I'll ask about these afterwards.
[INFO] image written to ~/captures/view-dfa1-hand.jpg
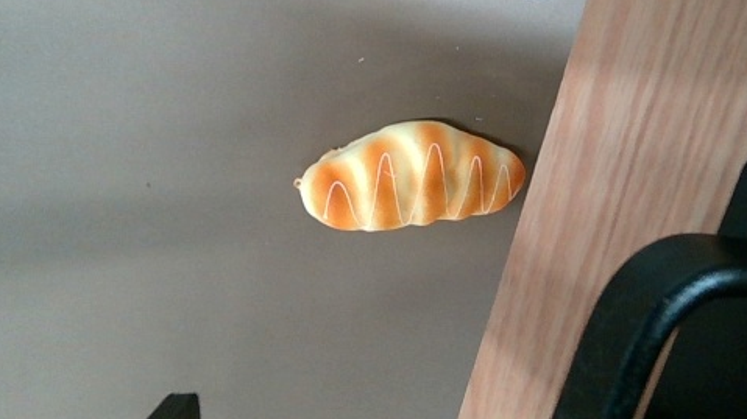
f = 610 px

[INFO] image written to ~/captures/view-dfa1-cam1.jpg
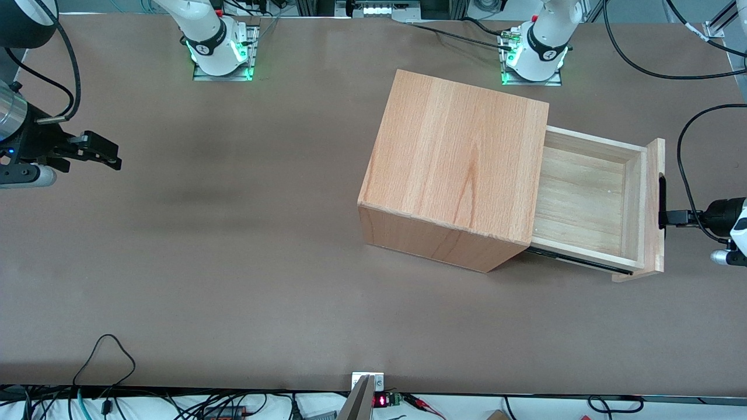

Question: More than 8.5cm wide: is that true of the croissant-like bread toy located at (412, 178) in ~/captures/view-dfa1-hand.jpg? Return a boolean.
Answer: False

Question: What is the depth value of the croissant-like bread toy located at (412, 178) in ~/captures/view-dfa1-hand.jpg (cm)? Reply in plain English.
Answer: It's 33.5cm away.

